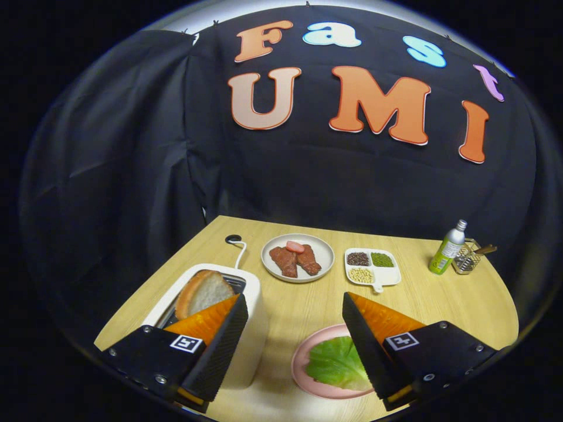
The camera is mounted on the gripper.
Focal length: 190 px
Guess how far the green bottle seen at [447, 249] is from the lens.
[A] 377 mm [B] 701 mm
A

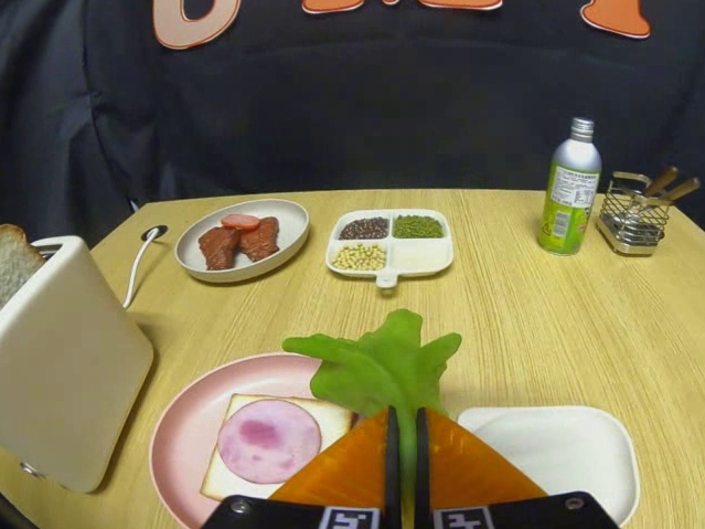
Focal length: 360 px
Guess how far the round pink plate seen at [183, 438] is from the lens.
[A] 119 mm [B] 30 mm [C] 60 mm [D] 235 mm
D

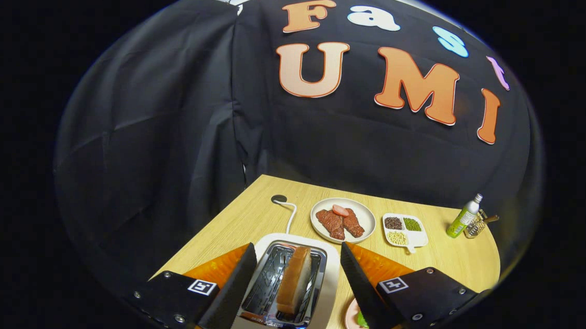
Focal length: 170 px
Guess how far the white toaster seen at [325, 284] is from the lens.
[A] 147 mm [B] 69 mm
A

